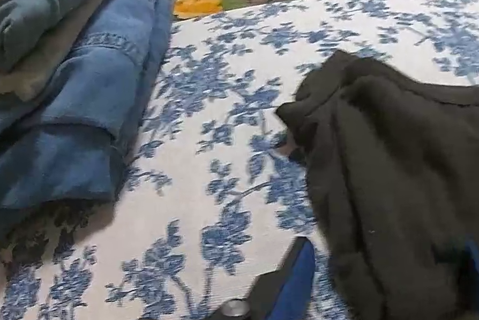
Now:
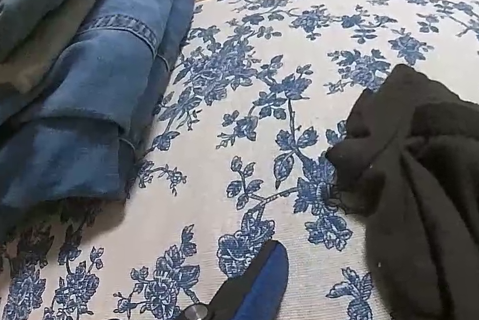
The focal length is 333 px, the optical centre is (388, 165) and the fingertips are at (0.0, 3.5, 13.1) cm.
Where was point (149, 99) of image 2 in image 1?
[136, 111]
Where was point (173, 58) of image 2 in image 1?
[154, 75]
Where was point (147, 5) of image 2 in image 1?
[132, 25]
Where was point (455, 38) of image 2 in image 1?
[413, 47]
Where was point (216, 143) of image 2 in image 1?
[196, 149]
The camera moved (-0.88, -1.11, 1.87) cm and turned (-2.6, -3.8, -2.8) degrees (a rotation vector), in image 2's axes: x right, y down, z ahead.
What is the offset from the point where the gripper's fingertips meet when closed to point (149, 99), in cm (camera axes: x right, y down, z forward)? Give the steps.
Same point in image 1: (136, 111)
Lens distortion: too large to triangulate
Depth by eye ~ 15.6 cm
Right of the camera ~ -14.1 cm
Down from the camera ~ -3.8 cm
From the fingertips = (right, down, depth) - fingertips = (-14.1, -3.8, 15.6) - (0.0, 3.5, 13.1) = (-14.1, -7.3, 2.5) cm
If I closed now, would that point be between the fingertips? no
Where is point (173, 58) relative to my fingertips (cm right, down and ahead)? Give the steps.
Same point in image 1: (154, 75)
Lens distortion: too large to triangulate
Depth by eye ~ 19.5 cm
Right of the camera ~ -15.6 cm
Down from the camera ~ -7.7 cm
From the fingertips = (right, down, depth) - fingertips = (-15.6, -7.7, 19.5) - (0.0, 3.5, 13.1) = (-15.6, -11.2, 6.4) cm
If I closed now, would that point be between the fingertips? no
